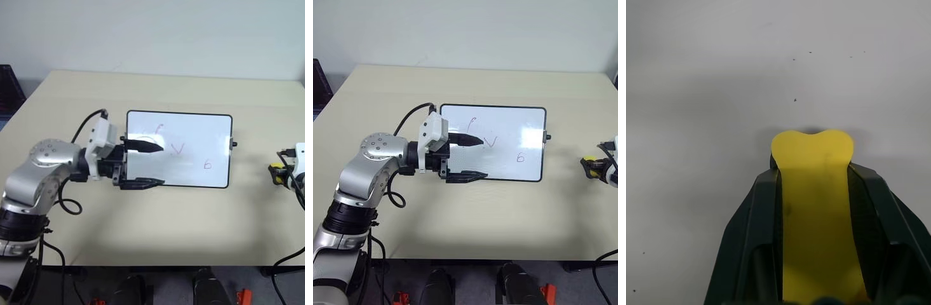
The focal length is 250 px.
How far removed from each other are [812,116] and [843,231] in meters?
0.062

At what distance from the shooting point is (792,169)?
0.094 m

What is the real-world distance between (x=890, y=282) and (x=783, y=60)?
0.385ft

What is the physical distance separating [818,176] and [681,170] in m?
0.065

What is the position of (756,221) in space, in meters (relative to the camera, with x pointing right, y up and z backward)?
(-0.006, -0.018, -0.066)

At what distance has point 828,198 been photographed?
0.090 m

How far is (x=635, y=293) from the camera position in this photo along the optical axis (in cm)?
9.9

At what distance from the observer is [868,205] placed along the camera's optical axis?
7.1cm

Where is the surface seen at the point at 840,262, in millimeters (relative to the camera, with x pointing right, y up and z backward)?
(21, -37, -83)

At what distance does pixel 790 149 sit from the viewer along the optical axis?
0.097 meters

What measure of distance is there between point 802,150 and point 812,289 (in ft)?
0.159

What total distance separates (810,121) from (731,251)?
0.081 meters

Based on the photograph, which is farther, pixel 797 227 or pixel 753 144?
pixel 753 144

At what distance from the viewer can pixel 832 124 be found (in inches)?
4.92

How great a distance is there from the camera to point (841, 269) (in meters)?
0.083

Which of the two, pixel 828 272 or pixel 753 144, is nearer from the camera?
pixel 828 272

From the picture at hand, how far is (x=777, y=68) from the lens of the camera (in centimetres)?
13.8

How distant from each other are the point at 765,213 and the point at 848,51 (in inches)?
4.47

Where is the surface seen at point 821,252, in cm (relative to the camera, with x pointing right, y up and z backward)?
(1.5, -3.4, -8.5)

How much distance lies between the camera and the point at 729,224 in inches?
2.67
